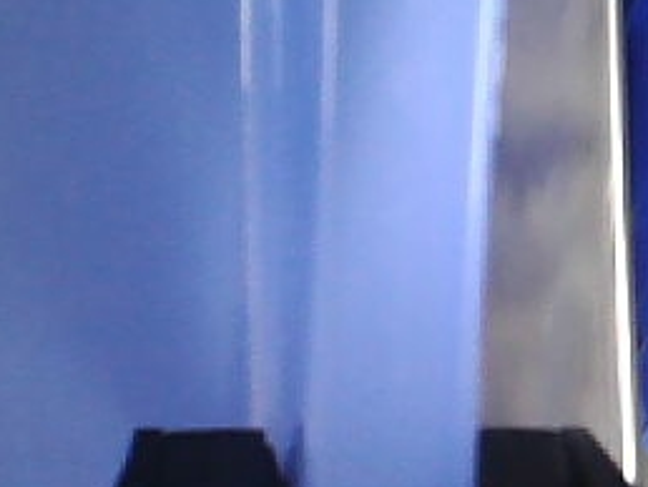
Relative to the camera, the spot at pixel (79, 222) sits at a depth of 21.8 cm.
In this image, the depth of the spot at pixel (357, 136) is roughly 10.1 cm.
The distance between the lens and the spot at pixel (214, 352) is 21.1 cm.
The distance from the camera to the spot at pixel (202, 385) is 21.2 cm.
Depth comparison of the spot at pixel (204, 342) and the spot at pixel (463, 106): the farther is the spot at pixel (204, 342).
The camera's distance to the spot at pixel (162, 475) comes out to 10.5 cm.
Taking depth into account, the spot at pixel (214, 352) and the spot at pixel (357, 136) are 11.5 cm apart.
